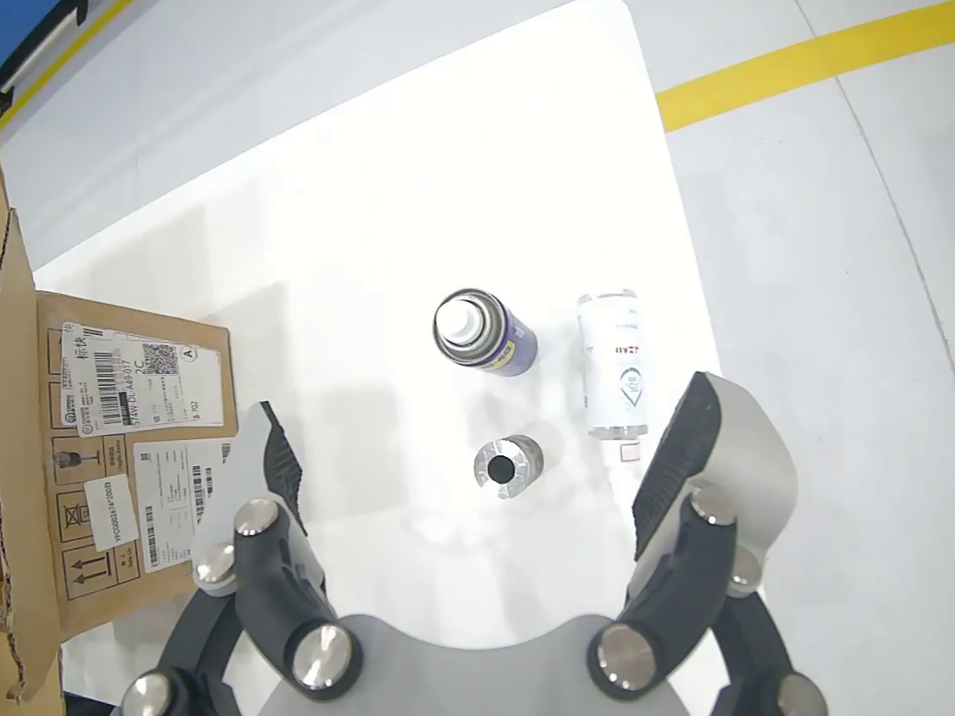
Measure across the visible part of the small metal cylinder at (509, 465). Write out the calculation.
Real size ≈ 3.6 cm
Endpoints: (488, 442), (527, 486)
Size in pixels = √((527 − 488)² + (486 − 442)²) = 59 px
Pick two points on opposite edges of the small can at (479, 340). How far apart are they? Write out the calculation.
Real size ≈ 4.1 cm
Endpoints: (457, 363), (509, 310)
Size in pixels = √((509 − 457)² + (363 − 310)²) = 74 px
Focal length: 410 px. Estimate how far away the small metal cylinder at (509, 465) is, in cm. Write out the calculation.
Distance from the camera = focal length × real size ÷ size in pixels = 410 × 3.6 ÷ 59 = 25.0 cm
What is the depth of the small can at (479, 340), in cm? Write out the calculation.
Distance from the camera = focal length × real size ÷ size in pixels = 410 × 4.1 ÷ 74 = 22.7 cm
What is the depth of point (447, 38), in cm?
108.8
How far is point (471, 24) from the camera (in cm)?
106.9
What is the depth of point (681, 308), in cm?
28.1
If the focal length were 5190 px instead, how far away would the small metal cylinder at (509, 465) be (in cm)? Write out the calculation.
Distance from the camera = focal length × real size ÷ size in pixels = 5190 × 3.6 ÷ 59 = 316.7 cm
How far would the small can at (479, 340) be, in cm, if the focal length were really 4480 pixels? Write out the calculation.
Distance from the camera = focal length × real size ÷ size in pixels = 4480 × 4.1 ÷ 74 = 248.2 cm
